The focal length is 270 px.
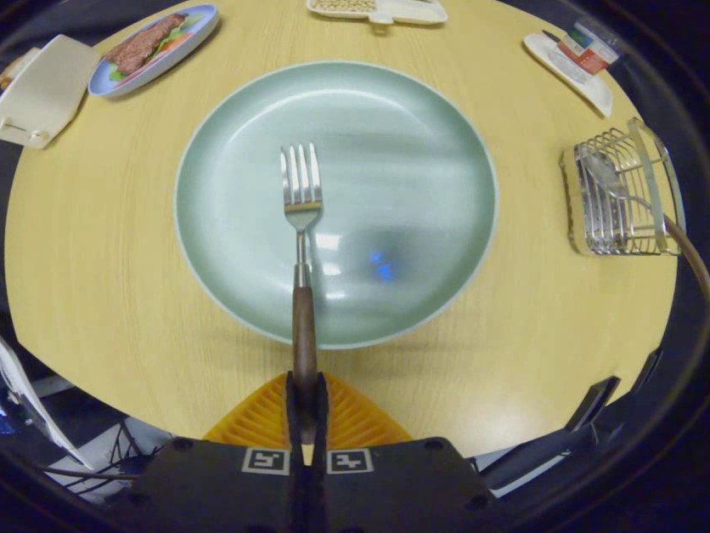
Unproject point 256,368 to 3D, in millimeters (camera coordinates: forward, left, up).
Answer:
(172, 67, -84)

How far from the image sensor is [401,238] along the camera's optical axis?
6.48 inches

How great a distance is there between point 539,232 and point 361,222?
0.447ft

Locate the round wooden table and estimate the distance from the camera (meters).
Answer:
(106, 286), 0.170 meters

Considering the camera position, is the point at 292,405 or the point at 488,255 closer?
the point at 292,405

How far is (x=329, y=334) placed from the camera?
157 millimetres

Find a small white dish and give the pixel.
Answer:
(568, 74)

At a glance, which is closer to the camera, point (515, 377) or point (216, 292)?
point (216, 292)

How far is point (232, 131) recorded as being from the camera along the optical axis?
0.154 meters

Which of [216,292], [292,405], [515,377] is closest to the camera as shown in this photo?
[292,405]

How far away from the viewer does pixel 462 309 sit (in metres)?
0.169

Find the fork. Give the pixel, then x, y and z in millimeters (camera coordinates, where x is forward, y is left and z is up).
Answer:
(301, 226), at (159, 31, 27)

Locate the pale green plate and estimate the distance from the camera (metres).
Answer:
(429, 115), 0.156 metres

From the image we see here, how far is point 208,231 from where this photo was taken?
6.21 inches

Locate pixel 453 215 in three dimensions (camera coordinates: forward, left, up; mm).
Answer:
(164, -63, 36)

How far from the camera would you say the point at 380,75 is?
0.145 metres

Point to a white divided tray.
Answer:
(374, 4)

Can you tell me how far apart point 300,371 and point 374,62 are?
26.8 centimetres

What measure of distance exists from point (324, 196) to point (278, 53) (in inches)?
7.19

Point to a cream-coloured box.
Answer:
(39, 91)

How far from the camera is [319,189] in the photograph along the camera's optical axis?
0.163m

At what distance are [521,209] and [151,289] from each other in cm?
28.9

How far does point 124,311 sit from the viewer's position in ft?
0.561
